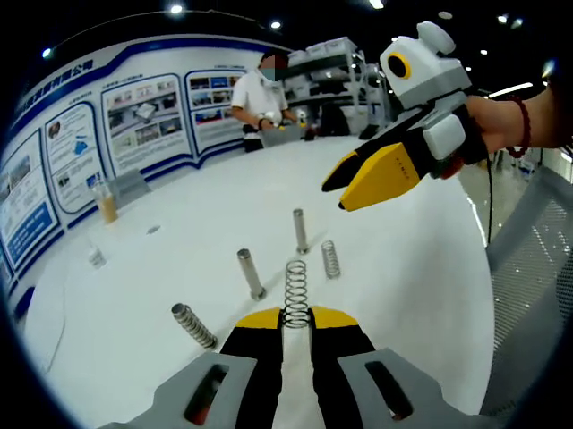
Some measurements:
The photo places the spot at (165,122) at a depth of 5.1 ft.
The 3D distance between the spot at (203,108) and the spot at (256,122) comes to 3.9 ft.
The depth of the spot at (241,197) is 1.5 ft.
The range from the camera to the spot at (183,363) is 0.4 ft.
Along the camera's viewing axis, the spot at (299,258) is 0.8 ft out.
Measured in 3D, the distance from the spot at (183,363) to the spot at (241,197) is 1.3 ft.
